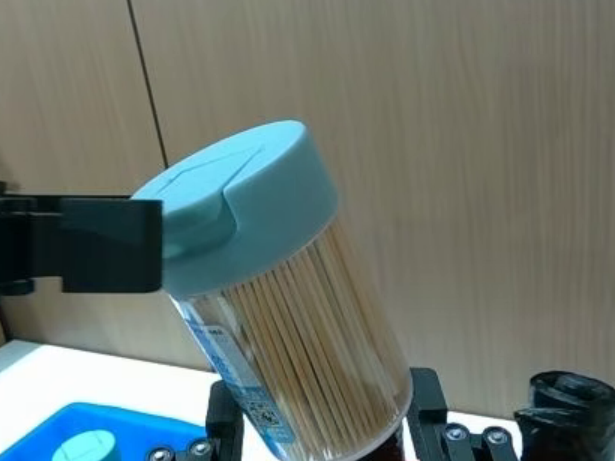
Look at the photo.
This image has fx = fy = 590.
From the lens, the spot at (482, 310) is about 53.9 cm away.
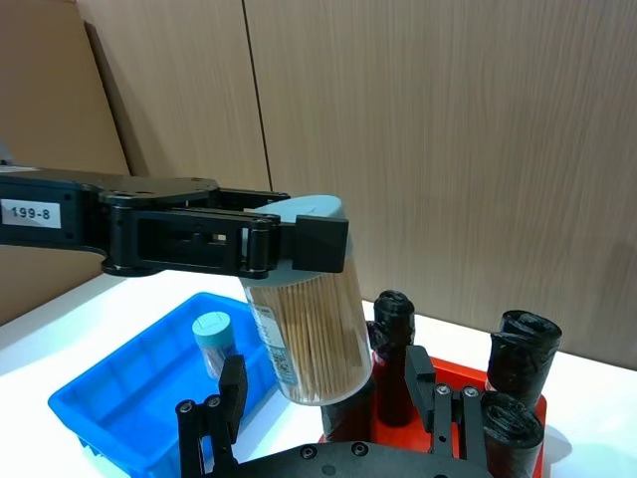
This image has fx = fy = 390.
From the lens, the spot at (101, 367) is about 47.7 cm away.
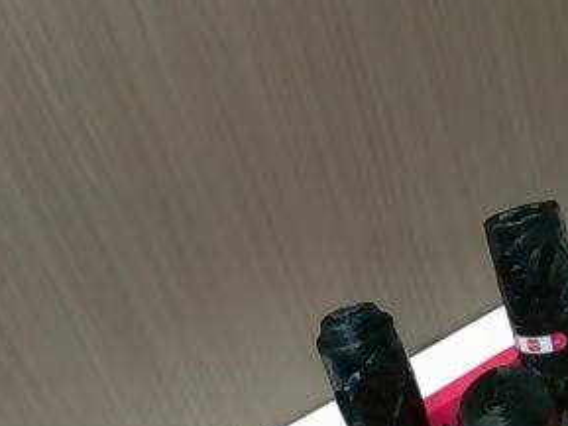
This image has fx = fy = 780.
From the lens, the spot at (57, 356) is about 55.5 cm away.
